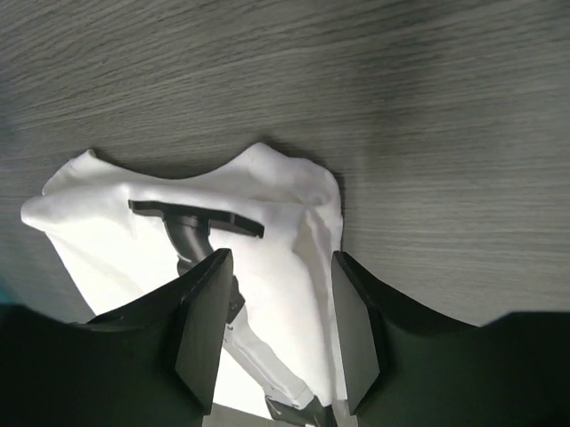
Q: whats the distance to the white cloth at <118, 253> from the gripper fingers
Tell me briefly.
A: The gap from the gripper tips to the white cloth at <118, 253> is around 5.8 inches.
